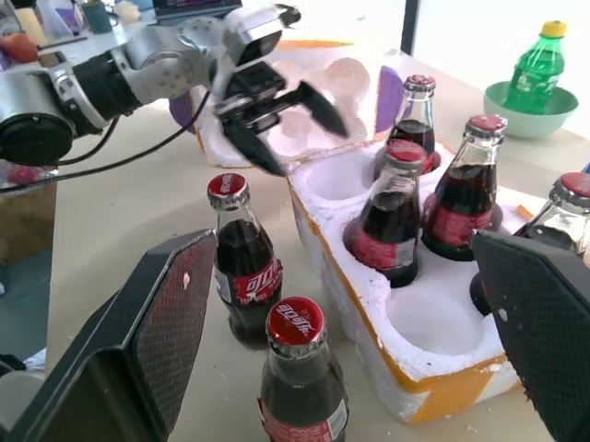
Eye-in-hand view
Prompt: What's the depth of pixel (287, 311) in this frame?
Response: Depth: 7.0 inches.

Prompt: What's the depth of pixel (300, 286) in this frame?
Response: Depth: 15.1 inches.

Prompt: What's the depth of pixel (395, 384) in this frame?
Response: Depth: 9.2 inches.

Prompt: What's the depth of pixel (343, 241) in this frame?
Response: Depth: 11.9 inches.

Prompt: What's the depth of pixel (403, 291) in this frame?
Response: Depth: 11.6 inches.

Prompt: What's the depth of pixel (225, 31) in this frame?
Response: Depth: 11.5 inches.

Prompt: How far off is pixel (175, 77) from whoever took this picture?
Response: Estimated at 13.2 inches.

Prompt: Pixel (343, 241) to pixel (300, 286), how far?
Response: Around 4.0 inches.

